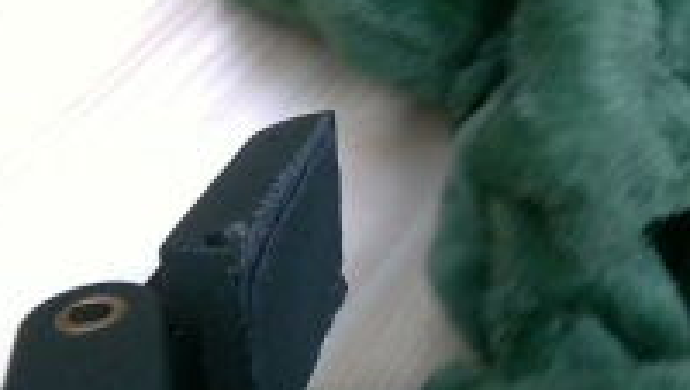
The camera is separated from the spot at <474, 60> by 0.174 m.
The estimated depth of the spot at <401, 346> from the camera is 0.188 m.
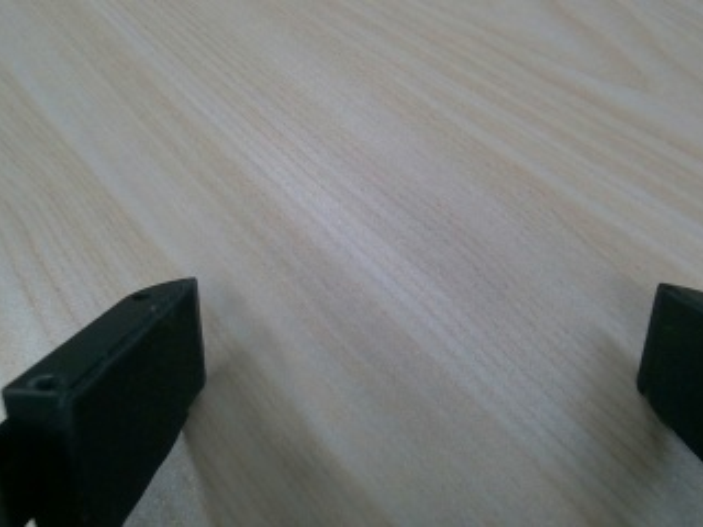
The camera is separated from the spot at <229, 139> by 0.130 m.
The estimated depth of the spot at <317, 222> from the camera is 0.117 m.
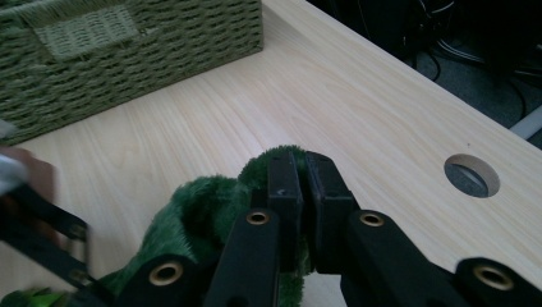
The camera is separated from the spot at <139, 60> by 0.309 m.
The estimated depth of the spot at <382, 22> from the camera is 1.242 m.
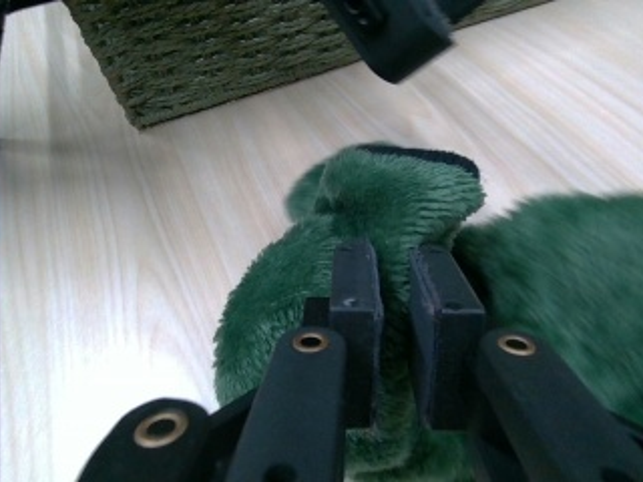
The camera is separated from the spot at <426, 215> by 0.112 m.
The estimated depth of the spot at <97, 344> from the camera is 0.200 m.
